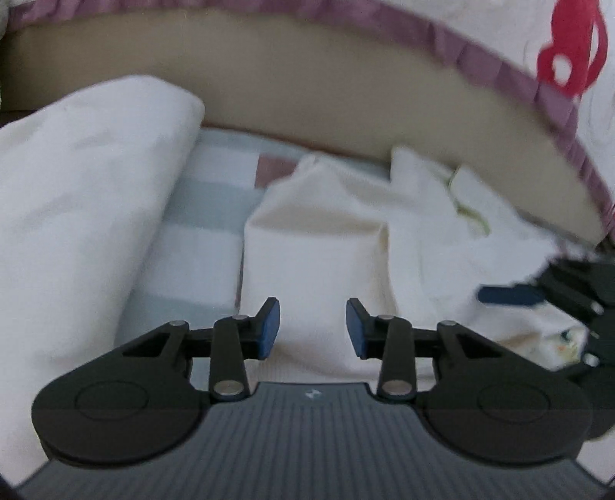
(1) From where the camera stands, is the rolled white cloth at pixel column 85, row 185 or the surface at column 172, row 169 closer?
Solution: the rolled white cloth at pixel column 85, row 185
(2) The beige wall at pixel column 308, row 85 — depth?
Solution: about 27.5 centimetres
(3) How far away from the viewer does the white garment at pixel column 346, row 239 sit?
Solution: about 25.4 centimetres
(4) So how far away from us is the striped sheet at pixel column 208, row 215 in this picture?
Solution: about 23.8 centimetres
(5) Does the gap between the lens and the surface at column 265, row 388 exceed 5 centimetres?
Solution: yes
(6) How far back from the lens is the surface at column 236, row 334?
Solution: about 8.8 centimetres
